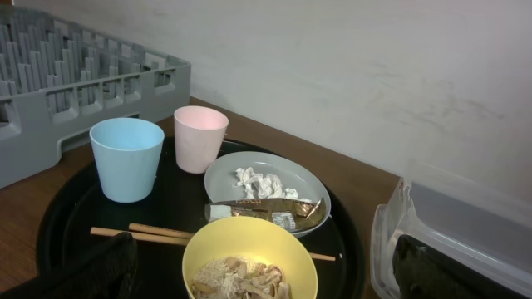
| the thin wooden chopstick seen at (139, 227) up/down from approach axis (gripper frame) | down: 13 cm |
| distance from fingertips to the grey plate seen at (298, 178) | 36 cm |
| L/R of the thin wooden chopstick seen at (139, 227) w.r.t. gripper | left |
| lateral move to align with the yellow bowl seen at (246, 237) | left: 2 cm |
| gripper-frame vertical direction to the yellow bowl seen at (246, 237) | down |
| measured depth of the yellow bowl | 28 cm |
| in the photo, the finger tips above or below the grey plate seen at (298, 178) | below |
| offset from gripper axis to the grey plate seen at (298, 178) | right: 5 cm, then down: 16 cm |
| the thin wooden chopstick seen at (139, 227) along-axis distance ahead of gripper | 16 cm |
